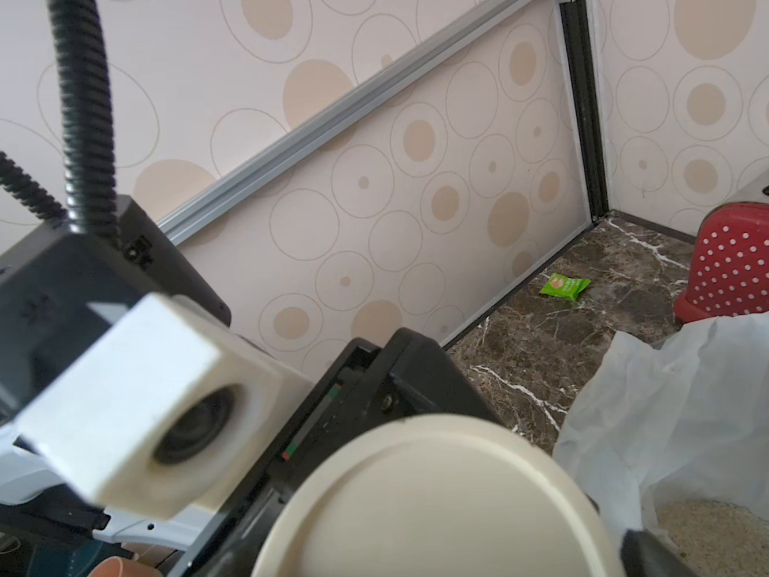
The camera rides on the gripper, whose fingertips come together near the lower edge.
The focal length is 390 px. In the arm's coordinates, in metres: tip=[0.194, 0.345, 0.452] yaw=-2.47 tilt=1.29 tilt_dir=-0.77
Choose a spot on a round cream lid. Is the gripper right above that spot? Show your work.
Round cream lid: pixel (438, 566)
Where the gripper would land: (444, 555)
Offset right in the picture ≈ 0.004 m
Offset up in the picture ≈ -0.007 m
Picture right, in the arm's axes = (cos(yaw), sin(yaw)) = (cos(-2.47), sin(-2.47)) = (-0.783, -0.622)
Picture up, in the arm's axes = (-sin(yaw), cos(yaw)) = (0.622, -0.783)
Move = offset right * picture right + offset up * picture up = 0.004 * (-0.783, -0.622) + (-0.007) * (0.622, -0.783) = (-0.007, 0.003) m
Target = tip + move = (0.194, 0.345) + (-0.007, 0.003) = (0.187, 0.348) m
Distance to move = sqrt((-0.007)^2 + 0.003^2) = 0.008 m
Lined up (within 0.02 m)? 0.008 < 0.02, so yes
